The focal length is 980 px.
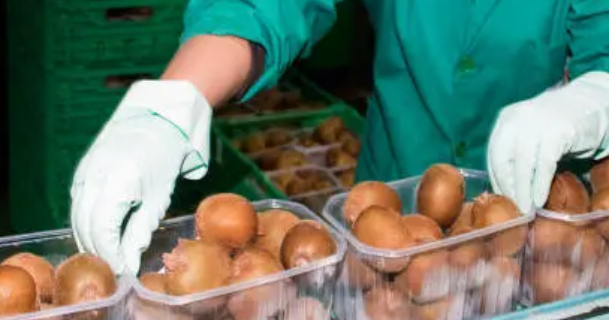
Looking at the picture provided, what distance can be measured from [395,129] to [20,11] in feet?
7.07

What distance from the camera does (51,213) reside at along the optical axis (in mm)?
3326

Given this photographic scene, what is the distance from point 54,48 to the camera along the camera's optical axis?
10.5 feet

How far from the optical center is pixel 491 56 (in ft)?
5.75

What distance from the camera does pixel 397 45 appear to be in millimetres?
1801

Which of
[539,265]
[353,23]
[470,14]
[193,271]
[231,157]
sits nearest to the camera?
[193,271]

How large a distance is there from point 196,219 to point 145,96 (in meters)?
0.20

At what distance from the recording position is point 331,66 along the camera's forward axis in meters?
4.57

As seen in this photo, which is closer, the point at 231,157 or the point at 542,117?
the point at 542,117

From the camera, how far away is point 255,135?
3.26 metres

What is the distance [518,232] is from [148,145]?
18.2 inches

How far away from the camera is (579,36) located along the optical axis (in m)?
1.75

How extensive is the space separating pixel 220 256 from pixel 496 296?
0.34 meters

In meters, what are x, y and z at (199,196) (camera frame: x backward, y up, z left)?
(-3.28, -0.12, 0.35)

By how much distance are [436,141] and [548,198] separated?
541 millimetres

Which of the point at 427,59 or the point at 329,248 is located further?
the point at 427,59

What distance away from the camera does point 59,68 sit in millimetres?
3231

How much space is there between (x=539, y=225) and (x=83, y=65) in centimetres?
233

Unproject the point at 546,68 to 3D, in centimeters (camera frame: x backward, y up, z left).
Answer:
(-180, 17, -44)

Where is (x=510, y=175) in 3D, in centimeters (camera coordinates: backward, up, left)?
(-134, -2, -28)

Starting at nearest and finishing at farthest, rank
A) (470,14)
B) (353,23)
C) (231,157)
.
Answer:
1. (470,14)
2. (231,157)
3. (353,23)

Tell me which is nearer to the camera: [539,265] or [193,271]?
[193,271]

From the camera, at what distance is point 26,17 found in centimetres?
348
